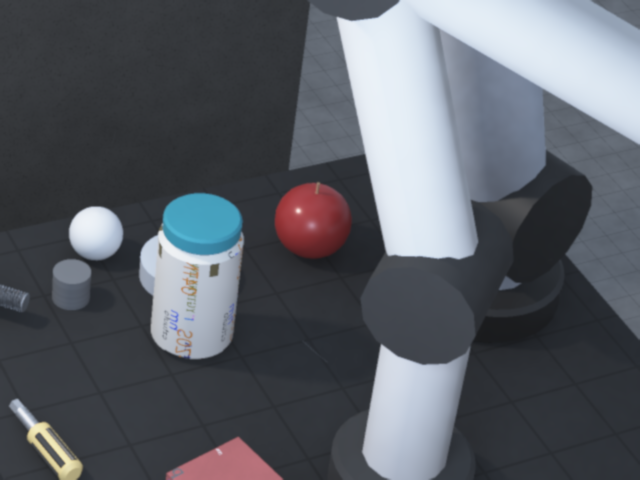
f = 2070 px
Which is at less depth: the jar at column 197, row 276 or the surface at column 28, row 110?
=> the jar at column 197, row 276
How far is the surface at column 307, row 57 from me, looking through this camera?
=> around 3.21 m
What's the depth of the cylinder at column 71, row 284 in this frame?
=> around 1.60 m
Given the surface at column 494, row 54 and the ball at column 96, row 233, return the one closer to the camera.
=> the surface at column 494, row 54
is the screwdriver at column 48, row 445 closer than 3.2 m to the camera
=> yes
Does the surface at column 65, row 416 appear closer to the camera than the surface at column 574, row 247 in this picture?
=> yes
